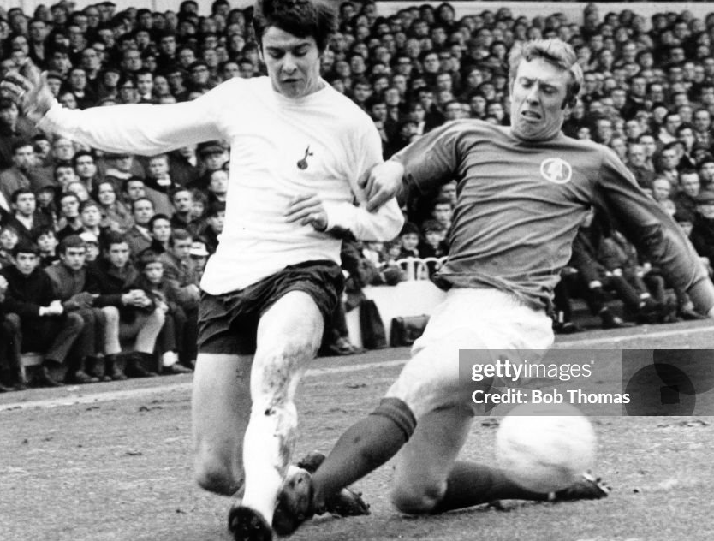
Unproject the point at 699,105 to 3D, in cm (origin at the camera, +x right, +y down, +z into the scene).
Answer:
(432, -208, 1882)

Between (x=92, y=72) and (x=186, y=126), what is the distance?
920 cm

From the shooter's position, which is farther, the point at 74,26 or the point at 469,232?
the point at 74,26

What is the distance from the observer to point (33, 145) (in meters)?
12.6

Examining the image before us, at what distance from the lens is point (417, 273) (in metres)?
13.9

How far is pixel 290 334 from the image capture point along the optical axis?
4713 mm

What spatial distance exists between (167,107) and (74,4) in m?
10.8

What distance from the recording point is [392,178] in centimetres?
501

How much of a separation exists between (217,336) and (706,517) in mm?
1753

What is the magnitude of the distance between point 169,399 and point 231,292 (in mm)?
5392

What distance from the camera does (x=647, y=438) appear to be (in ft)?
23.9

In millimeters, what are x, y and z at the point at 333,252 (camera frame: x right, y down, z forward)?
(-80, -60, 5083)

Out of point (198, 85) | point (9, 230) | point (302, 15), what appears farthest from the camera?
point (198, 85)

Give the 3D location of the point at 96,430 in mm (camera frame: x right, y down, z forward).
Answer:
(-1523, 933, 8735)

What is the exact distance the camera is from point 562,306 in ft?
48.0

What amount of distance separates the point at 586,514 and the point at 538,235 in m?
0.98

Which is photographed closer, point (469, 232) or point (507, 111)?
point (469, 232)

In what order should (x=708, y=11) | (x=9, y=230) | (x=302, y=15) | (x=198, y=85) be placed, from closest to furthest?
(x=302, y=15) < (x=9, y=230) < (x=198, y=85) < (x=708, y=11)

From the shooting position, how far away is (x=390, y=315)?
13.7 m

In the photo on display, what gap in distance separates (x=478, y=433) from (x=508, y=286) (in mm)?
2731

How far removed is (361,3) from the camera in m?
18.0

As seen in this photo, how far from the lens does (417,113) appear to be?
15371 mm

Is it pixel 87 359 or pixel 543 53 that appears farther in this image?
pixel 87 359
